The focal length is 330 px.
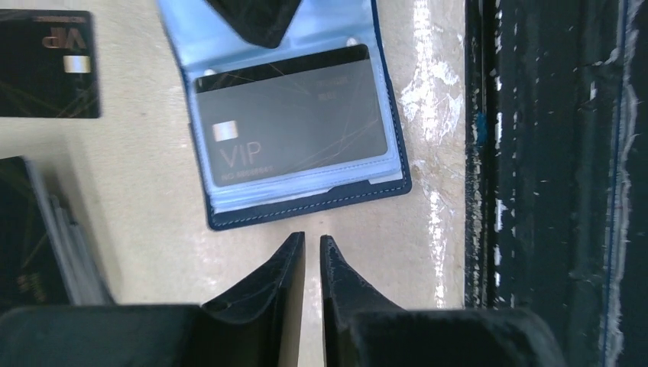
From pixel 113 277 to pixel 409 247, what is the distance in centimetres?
17.0

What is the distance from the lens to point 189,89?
161 millimetres

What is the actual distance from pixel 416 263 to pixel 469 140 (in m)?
0.07

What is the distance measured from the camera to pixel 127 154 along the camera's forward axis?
17.6 cm

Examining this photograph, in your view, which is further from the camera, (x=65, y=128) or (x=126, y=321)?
(x=65, y=128)

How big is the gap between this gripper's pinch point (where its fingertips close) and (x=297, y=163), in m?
0.04

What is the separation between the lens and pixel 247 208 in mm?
171

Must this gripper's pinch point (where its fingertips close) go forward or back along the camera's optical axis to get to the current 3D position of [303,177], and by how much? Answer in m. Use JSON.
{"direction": "forward", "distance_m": 0.019}

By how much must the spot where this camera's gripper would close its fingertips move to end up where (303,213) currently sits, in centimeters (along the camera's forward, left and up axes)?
(2.9, 0.6, 1.0)

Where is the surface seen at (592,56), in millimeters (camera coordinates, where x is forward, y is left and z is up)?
(162, -132, 65)

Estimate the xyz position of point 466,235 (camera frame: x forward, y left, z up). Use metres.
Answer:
(0.182, -0.077, -0.028)

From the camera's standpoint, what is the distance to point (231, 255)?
18.5 cm

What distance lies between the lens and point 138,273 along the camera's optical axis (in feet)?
0.61

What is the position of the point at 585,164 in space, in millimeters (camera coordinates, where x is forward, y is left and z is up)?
(171, -135, 12)

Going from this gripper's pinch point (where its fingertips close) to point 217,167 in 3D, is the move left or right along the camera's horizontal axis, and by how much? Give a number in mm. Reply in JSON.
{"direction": "left", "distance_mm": 48}

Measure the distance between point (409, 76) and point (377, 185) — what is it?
59 millimetres

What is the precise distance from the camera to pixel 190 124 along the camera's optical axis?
0.17m

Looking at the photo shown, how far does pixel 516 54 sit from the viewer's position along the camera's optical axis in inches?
6.45

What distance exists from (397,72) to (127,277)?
18.9 cm

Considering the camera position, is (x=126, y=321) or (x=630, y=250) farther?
(x=630, y=250)

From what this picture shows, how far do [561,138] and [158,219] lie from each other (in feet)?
0.72

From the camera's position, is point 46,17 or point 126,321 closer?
point 126,321

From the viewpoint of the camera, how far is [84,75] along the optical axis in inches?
6.69

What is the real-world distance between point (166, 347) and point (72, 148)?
0.19 metres

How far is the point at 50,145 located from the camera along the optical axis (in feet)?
0.58
